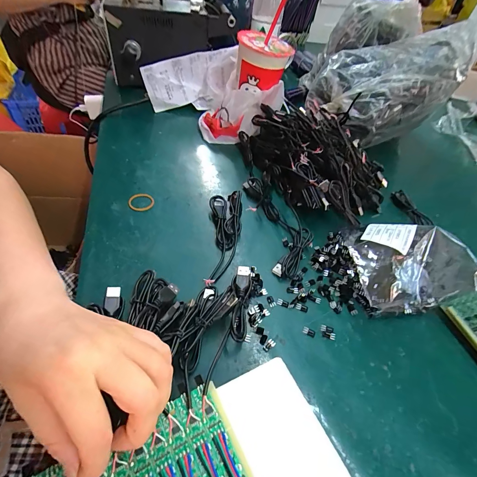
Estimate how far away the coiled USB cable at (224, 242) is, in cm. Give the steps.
Edges: (220, 195), (214, 283)
Physical size: about 10.9 cm
Size in pixels = sqrt((220 - 214)^2 + (283 - 195)^2) = 88 px
Focal length: about 290 px
Distance = focal length * physical size / size in pixels = 290 * 10.9 / 88 = 35.9 cm
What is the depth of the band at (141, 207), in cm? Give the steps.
Edges: (127, 202), (154, 202)
Physical size: about 3.6 cm
Size in pixels = 154 - 127 = 27 px
Distance = focal length * physical size / size in pixels = 290 * 3.6 / 27 = 38.7 cm
